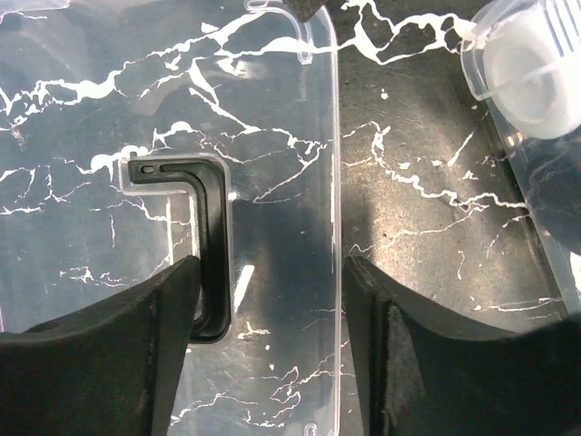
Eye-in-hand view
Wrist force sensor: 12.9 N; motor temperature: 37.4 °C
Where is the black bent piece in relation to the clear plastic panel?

The black bent piece is on the clear plastic panel.

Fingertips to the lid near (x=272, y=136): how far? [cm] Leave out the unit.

5.6

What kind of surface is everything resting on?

Dark marble-look surface with white veins

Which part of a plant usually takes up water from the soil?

The roots

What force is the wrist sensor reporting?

12.9 N

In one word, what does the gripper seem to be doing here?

Grasping

